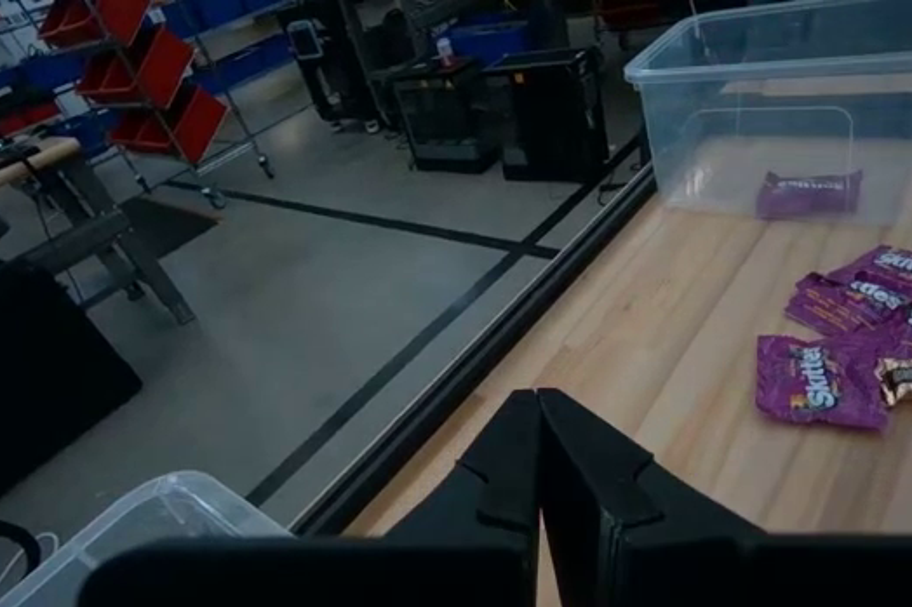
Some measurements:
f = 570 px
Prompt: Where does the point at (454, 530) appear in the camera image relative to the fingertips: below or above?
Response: Below

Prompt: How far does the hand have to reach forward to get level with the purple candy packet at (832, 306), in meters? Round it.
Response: 0.29 m

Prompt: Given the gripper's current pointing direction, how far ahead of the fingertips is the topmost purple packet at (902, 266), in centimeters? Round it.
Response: 31 cm

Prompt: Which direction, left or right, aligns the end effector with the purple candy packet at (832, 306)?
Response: Right

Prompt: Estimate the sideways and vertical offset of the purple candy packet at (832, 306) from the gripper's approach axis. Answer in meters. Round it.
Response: Right: 0.25 m, down: 0.08 m

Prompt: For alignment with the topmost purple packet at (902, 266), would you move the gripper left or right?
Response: Right

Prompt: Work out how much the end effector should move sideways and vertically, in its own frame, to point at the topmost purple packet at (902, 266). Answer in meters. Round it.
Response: Right: 0.30 m, down: 0.05 m

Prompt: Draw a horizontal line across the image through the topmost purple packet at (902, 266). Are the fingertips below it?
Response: Yes

